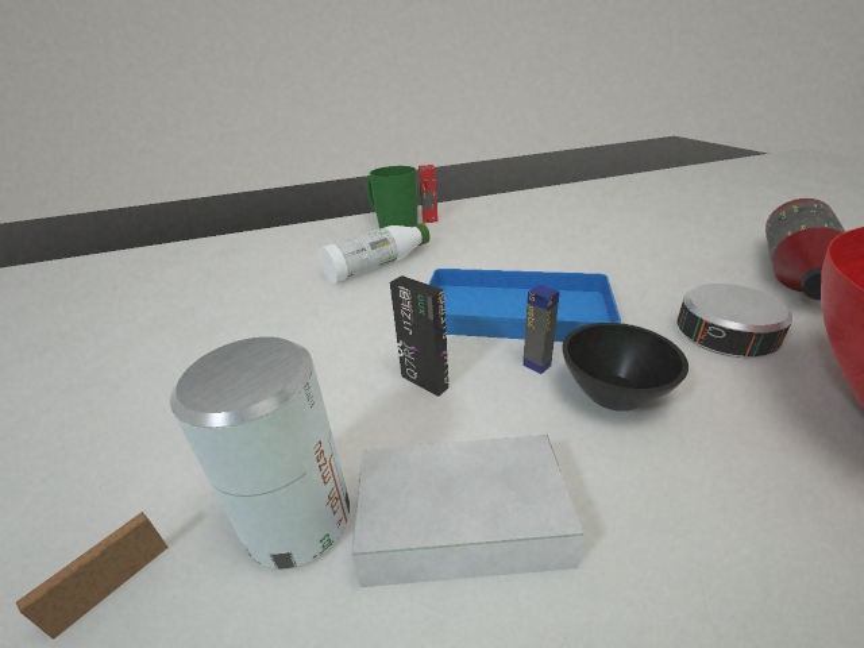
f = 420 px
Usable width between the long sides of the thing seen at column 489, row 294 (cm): 10.1 centimeters
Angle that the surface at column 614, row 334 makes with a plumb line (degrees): 22 deg
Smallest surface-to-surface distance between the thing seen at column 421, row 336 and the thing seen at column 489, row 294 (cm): 6.1 centimeters
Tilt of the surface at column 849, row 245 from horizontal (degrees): 82 deg
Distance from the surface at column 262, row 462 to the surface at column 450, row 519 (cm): 10.3 centimeters
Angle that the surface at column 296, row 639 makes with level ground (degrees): 0 deg
